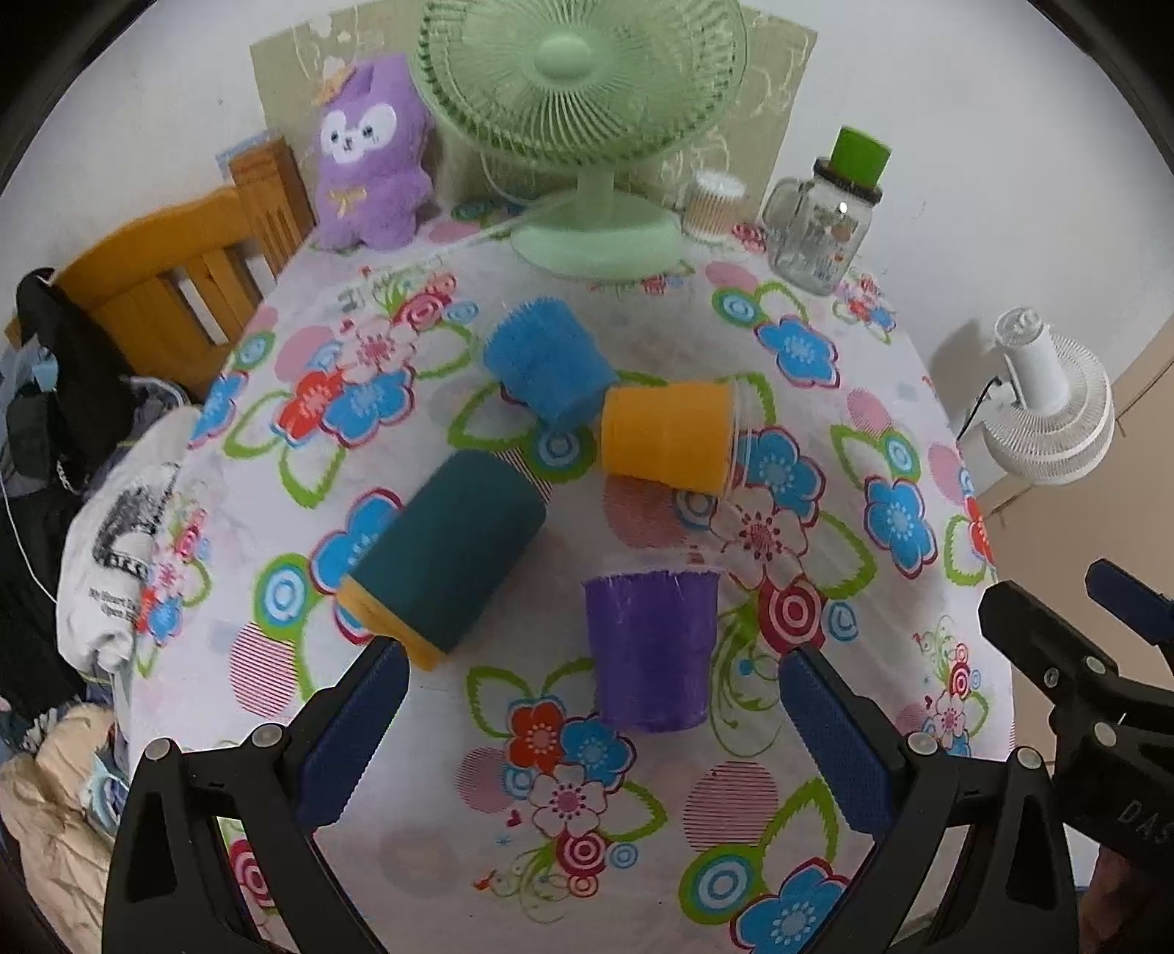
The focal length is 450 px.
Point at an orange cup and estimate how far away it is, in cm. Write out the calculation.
Position in the image: (668, 437)
Edge pixels: (600, 422), (734, 440)
Apparent span = √((734 − 600)² + (440 − 422)²) = 135 px
Physical span ≈ 7.5 cm
Depth = focal length × physical span ÷ apparent span = 450 × 7.5 ÷ 135 = 25.0 cm
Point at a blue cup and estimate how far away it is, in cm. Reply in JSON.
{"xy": [547, 364], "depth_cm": 26.0}
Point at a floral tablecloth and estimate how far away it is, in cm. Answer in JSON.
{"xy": [844, 456], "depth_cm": 31.5}
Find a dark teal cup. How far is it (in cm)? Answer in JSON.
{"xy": [447, 547], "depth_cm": 20.8}
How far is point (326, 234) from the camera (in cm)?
36.2
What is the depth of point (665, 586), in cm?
19.1
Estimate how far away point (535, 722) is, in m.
0.225
